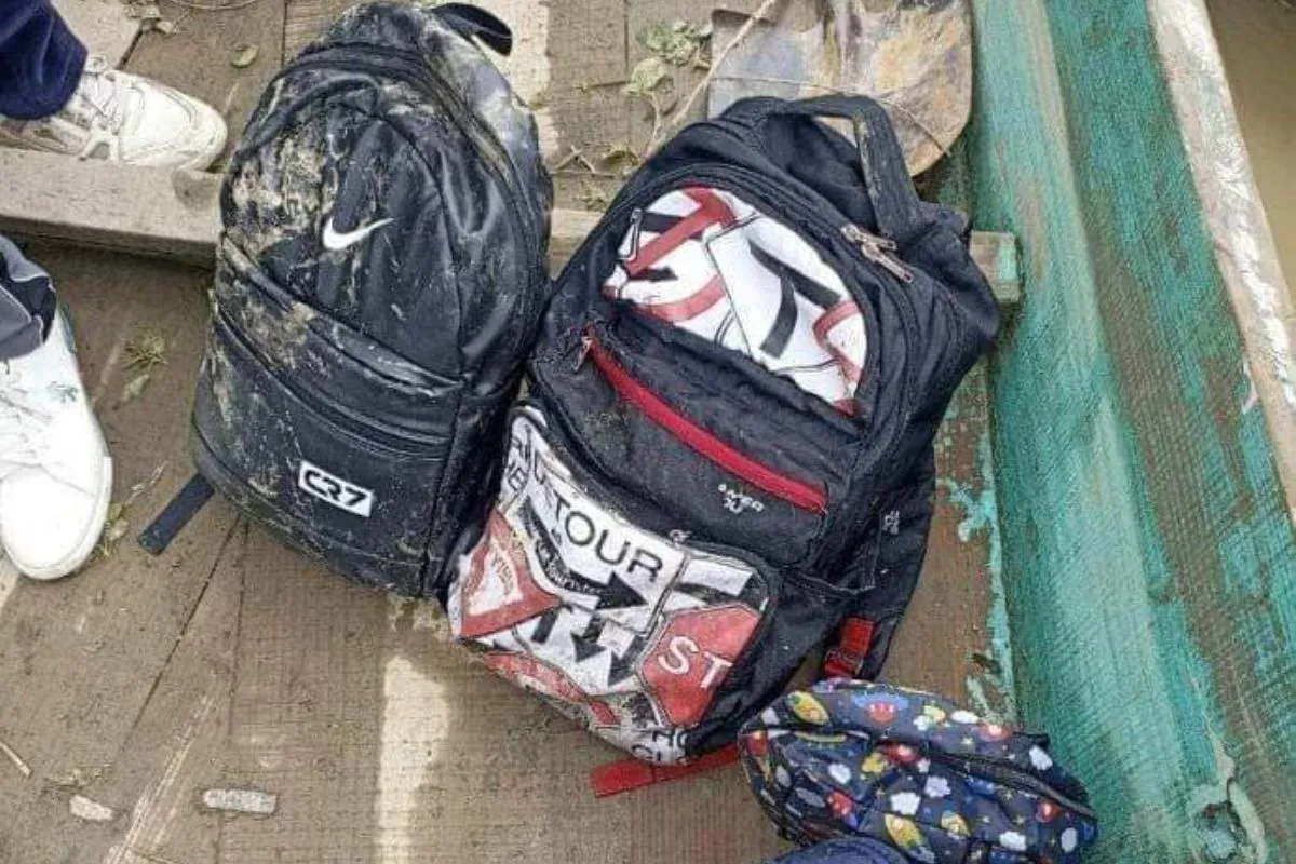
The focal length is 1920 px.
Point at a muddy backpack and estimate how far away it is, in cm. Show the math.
Position in the image: (728, 430)
Edges: (594, 731), (874, 104)
Span in pixels = √((874 − 594)² + (731 − 104)²) = 687 px
Actual span ≈ 43.9 cm
Depth = focal length × actual span ÷ span in pixels = 1920 × 43.9 ÷ 687 = 122.7 cm
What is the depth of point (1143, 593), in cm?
118.5
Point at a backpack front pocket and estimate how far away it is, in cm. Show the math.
Position in the image: (603, 604)
Edges: (491, 511), (712, 700)
Span in pixels = √((712 − 491)² + (700 − 511)²) = 291 px
Actual span ≈ 19.0 cm
Depth = focal length × actual span ÷ span in pixels = 1920 × 19.0 ÷ 291 = 125.4 cm
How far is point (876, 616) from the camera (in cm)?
134.1
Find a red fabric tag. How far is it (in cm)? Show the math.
Position in the image: (652, 773)
Edges: (590, 784), (737, 757)
Span in pixels = √((737 − 590)² + (784 − 757)²) = 149 px
Actual span ≈ 10.5 cm
Depth = focal length × actual span ÷ span in pixels = 1920 × 10.5 ÷ 149 = 135.3 cm
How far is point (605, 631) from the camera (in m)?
1.256
